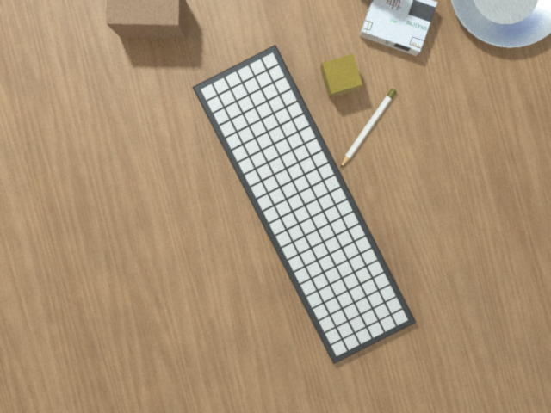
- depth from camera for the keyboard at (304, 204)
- Maybe 92.7 centimetres.
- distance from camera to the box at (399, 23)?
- It's about 90.8 centimetres away.
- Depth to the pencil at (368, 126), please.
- Looks like 93.1 centimetres.
